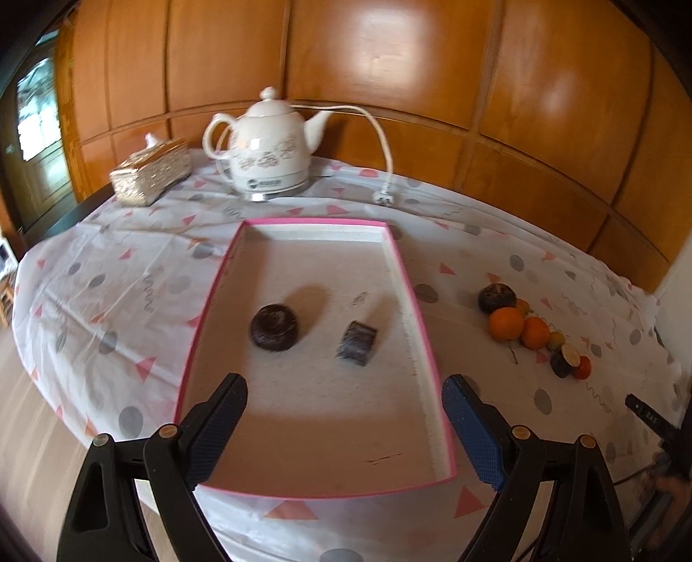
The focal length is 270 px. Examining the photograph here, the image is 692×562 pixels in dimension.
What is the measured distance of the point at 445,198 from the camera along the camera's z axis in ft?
1.524

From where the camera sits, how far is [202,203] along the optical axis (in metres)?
0.395

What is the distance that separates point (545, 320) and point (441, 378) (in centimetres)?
21.8

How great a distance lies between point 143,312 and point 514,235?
1.945 feet

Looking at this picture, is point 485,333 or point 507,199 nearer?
point 485,333

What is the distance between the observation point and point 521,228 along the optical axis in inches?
17.56

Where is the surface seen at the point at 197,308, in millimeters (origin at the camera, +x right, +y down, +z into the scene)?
(-153, 8, 247)

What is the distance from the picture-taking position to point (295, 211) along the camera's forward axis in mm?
380

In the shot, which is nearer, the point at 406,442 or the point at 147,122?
the point at 406,442

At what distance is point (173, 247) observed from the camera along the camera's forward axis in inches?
12.09

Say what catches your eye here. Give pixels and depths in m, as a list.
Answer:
- dark round fruit (274, 326): 0.210 m
- white electric kettle (266, 148): 0.356 m
- pink-rimmed tray (382, 288): 0.286 m
- gold tissue box (150, 170): 0.377 m

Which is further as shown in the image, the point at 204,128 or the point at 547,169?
the point at 204,128

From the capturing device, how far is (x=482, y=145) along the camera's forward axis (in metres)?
0.392

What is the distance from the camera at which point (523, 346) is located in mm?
257

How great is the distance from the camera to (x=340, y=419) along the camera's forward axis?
0.185 m

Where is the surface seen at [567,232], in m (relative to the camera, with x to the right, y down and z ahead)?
(0.506, -0.155, 0.427)

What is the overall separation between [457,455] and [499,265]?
0.303 m

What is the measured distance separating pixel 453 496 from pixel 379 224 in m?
0.306
